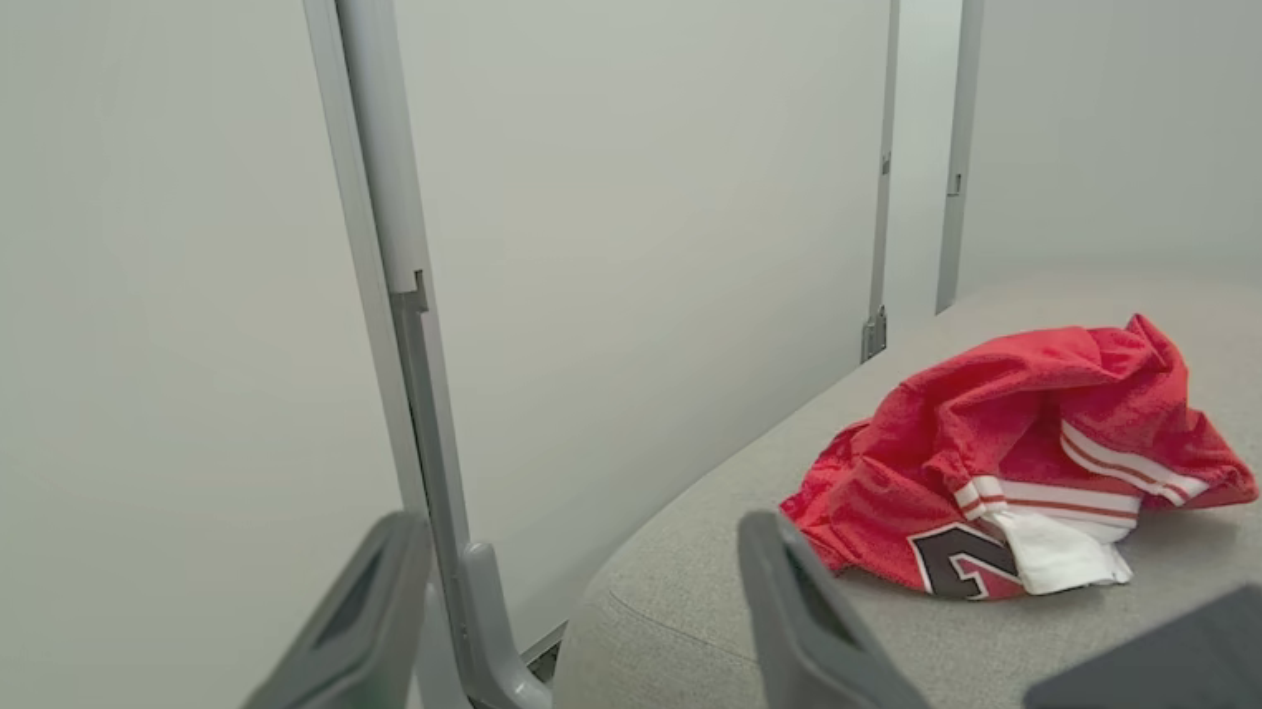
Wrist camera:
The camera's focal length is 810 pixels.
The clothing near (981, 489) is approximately 12.7 cm in width.
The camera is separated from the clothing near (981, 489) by 39.6 cm.
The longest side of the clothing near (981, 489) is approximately 17.9 cm.
